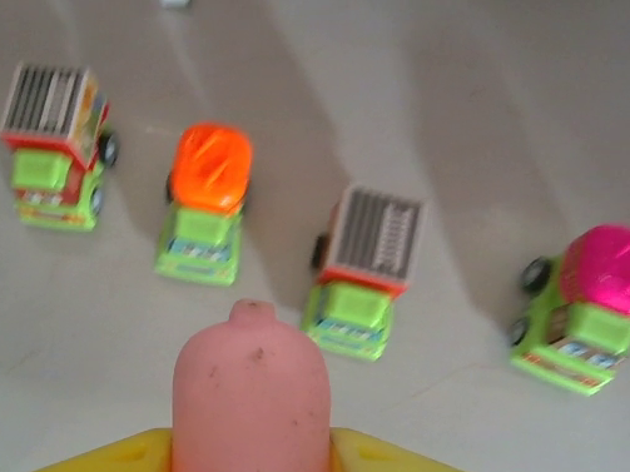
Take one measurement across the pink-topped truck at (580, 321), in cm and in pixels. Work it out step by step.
True size ≈ 5.5 cm
Edge pixels: (571, 390), (593, 227)
Size in the image = sqrt((593 - 571)^2 + (390 - 227)^2) = 164 px
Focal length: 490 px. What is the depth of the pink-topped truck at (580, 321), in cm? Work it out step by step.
Depth = focal length * true size / size in the image = 490 * 5.5 / 164 = 16.4 cm
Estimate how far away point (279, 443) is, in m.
0.076
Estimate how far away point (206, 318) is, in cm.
18.4
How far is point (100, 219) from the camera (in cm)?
19.4
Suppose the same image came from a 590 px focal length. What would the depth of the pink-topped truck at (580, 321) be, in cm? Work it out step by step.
Depth = focal length * true size / size in the image = 590 * 5.5 / 164 = 19.8 cm
